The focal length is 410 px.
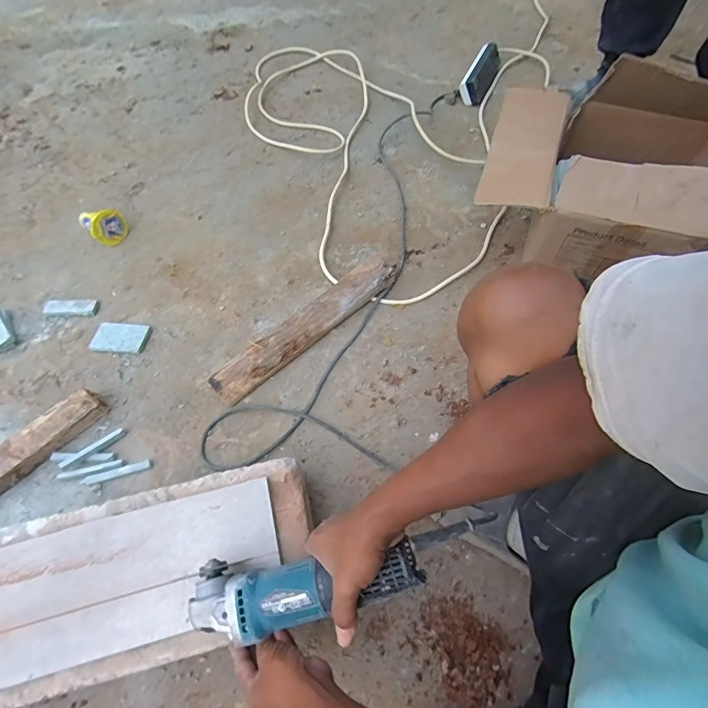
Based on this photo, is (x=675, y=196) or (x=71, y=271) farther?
(x=71, y=271)

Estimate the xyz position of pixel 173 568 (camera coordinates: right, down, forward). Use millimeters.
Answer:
(-221, 262, 506)

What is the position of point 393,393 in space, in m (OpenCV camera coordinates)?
(0.068, 0.068, 0.725)

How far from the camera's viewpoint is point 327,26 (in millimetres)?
1378

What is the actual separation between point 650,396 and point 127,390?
0.777m

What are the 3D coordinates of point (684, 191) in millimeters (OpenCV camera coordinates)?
(468, -230, 585)

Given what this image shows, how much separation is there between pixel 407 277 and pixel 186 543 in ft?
1.994

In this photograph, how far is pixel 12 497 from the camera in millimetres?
660

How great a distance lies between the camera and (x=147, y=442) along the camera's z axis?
695 millimetres

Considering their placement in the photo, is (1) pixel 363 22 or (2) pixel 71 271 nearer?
(2) pixel 71 271

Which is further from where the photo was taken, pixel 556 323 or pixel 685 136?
pixel 685 136

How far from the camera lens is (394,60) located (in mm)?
1214

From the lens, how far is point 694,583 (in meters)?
0.202

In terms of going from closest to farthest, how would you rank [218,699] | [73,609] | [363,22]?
[73,609], [218,699], [363,22]

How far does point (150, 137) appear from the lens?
1115mm

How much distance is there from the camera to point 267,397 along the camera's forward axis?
0.728 m

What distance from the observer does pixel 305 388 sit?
733 mm

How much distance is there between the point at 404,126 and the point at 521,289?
85.8cm

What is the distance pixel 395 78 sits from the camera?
3.949 feet

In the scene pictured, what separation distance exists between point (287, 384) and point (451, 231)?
1.588 ft

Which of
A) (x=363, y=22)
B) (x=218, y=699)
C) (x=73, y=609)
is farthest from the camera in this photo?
(x=363, y=22)

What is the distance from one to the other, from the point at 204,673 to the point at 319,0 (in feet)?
6.280

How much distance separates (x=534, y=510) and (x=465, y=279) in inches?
20.89
